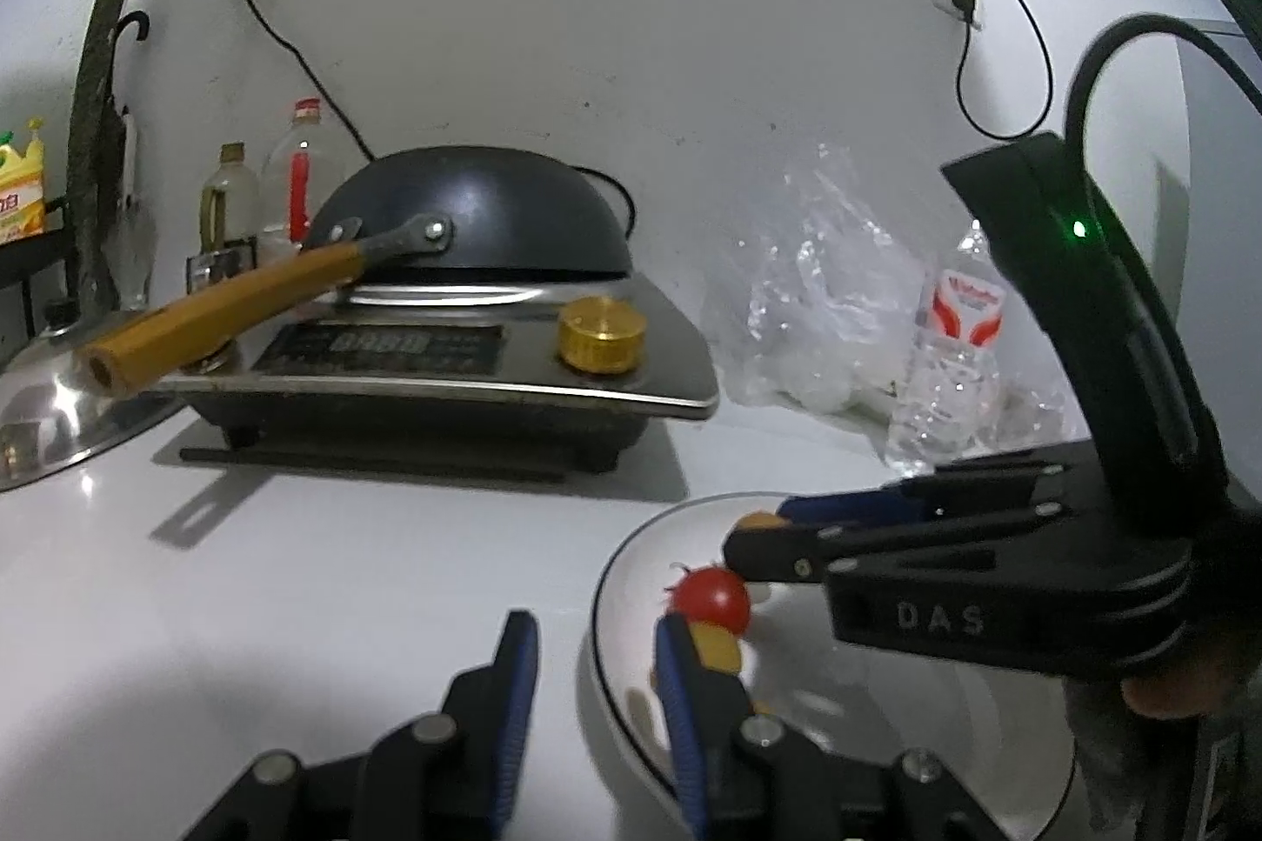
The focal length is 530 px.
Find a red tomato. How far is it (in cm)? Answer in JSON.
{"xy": [713, 596], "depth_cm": 16.5}
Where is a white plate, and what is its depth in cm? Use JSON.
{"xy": [998, 725], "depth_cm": 13.8}
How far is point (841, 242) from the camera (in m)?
0.352
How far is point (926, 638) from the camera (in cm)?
8.6
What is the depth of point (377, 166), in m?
0.337
